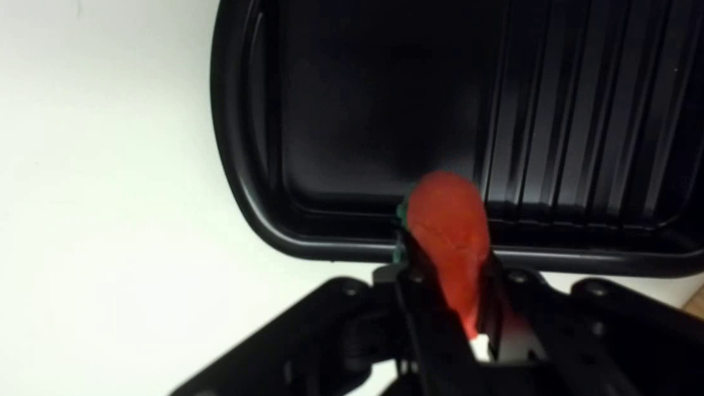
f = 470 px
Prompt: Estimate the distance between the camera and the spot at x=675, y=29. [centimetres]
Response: Close to 21.4 centimeters.

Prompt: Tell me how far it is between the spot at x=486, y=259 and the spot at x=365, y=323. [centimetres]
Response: Around 4.5 centimeters.

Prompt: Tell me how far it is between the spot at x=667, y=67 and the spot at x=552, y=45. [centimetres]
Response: My estimate is 5.5 centimeters.

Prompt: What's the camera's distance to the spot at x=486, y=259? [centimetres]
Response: It's roughly 13.9 centimeters from the lens.

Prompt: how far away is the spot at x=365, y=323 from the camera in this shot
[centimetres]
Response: It's 11.8 centimeters away.

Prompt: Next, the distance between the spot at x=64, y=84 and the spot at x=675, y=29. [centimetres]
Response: ~29.8 centimeters

